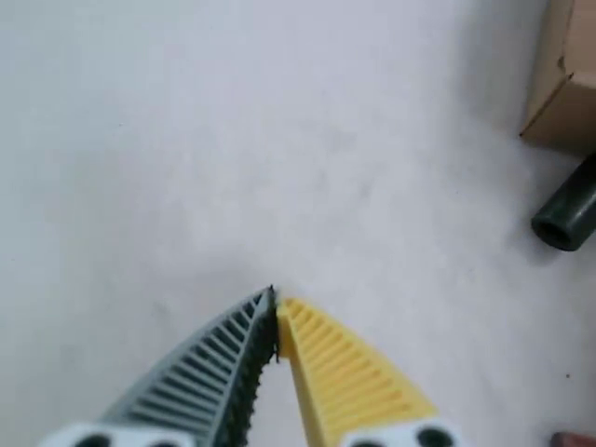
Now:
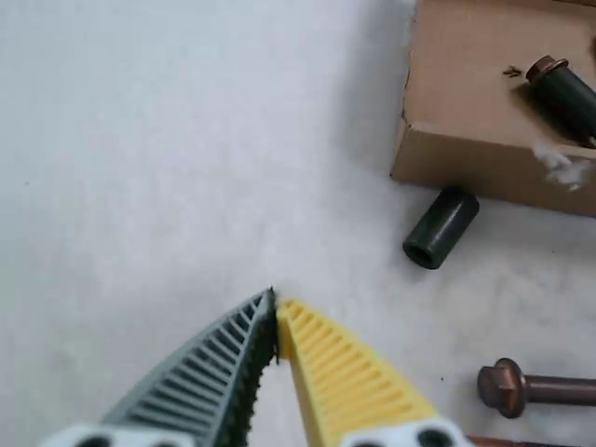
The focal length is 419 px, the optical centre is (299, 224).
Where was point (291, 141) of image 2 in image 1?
[402, 91]
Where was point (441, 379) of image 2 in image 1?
[567, 376]
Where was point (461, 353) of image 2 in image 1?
[592, 349]
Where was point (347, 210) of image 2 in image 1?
[465, 176]
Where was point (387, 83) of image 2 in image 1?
[521, 22]
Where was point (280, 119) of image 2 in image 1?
[390, 65]
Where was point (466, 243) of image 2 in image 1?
out of view
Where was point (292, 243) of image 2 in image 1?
[400, 210]
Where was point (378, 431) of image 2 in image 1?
on the gripper
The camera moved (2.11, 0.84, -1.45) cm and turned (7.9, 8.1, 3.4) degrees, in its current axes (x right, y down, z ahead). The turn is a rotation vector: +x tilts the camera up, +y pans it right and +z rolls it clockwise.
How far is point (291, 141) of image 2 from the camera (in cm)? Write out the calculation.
Match in image 1: (402, 91)
Lens distortion: small
Corrected for the turn = (402, 91) rotated by (-7.9, -8.1, -3.4) degrees = (333, 151)
Shift in x = 333 - 291 = 42 px
Pixels from centre = 333 - 299 = 34 px
Depth = (focal length * move right - pixels from centre * move ahead) / shift = (419 * 2.11 - 34 * (-1.45)) / 42 = (884.09 - (-49.3)) / 42 = 933.39 / 42 = 22.2 cm
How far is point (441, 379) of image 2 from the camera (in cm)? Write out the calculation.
Match in image 1: (567, 376)
Lens distortion: small
Corrected for the turn = (567, 376) rotated by (-7.9, -8.1, -3.4) degrees = (512, 415)
Shift in x = 512 - 441 = 71 px
Pixels from centre = 512 - 299 = 213 px
Depth = (focal length * move right - pixels from centre * move ahead) / shift = (419 * 2.11 - 213 * (-1.45)) / 71 = (884.09 - (-308.85)) / 71 = 1192.94 / 71 = 16.8 cm
